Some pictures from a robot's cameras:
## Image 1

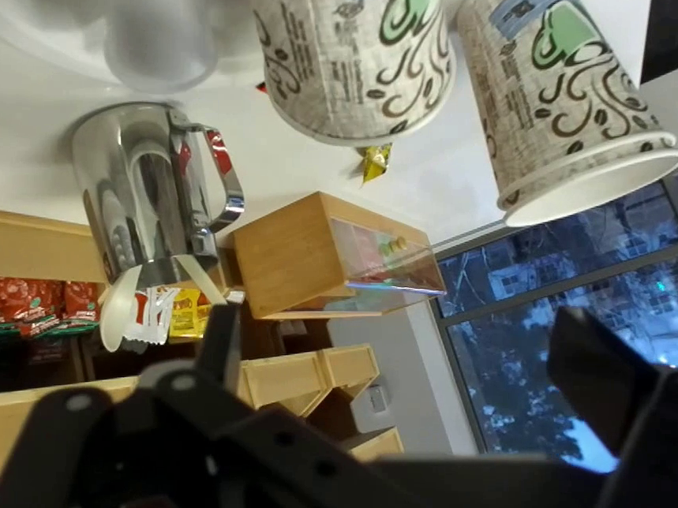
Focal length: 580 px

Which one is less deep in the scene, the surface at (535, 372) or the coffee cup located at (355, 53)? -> coffee cup located at (355, 53)
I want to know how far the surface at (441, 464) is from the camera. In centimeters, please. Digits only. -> 9.7
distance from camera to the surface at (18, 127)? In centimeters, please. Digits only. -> 30.8
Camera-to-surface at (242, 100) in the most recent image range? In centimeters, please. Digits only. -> 35.3
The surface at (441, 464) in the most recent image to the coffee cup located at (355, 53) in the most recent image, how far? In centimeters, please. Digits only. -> 15.0
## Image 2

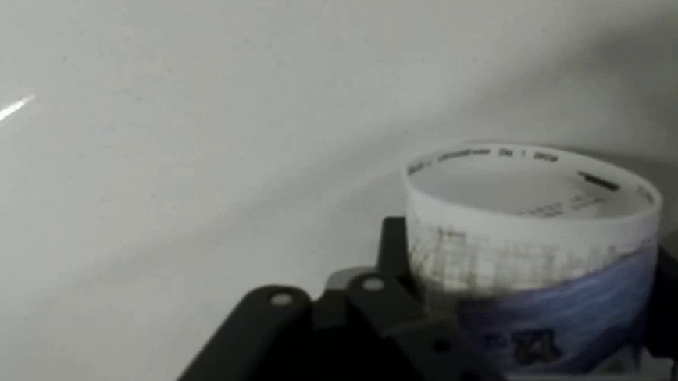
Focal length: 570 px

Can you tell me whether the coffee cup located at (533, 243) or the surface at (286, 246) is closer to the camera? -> coffee cup located at (533, 243)
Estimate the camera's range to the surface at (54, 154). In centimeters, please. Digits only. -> 17.6
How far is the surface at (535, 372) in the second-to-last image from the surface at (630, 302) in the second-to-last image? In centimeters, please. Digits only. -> 56.8
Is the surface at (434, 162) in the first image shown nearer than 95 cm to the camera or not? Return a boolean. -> True
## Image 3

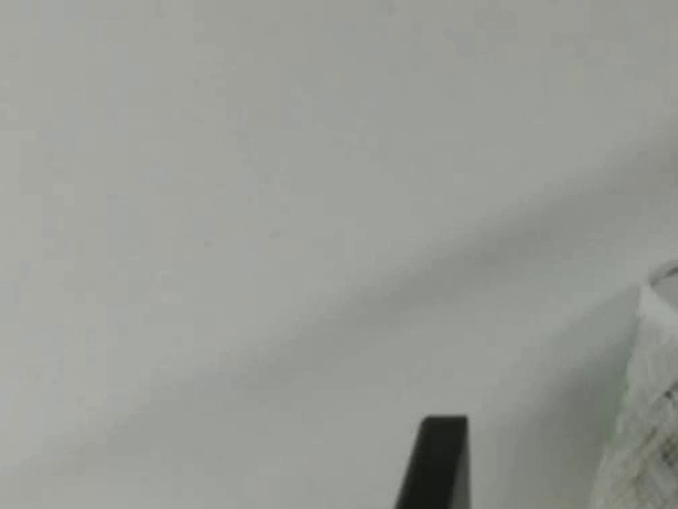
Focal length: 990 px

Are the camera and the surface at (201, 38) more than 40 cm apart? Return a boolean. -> False
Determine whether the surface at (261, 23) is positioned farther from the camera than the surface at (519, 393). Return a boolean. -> False
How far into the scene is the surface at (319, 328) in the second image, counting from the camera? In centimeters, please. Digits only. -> 11.7
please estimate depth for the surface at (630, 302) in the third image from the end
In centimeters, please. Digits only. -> 298.2
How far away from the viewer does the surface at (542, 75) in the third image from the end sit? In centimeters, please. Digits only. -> 29.7
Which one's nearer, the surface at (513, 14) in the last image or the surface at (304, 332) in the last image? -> surface at (513, 14) in the last image
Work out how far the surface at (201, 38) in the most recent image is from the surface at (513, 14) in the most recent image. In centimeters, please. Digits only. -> 5.8
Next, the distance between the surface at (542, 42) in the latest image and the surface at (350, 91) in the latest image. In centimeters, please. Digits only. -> 3.8
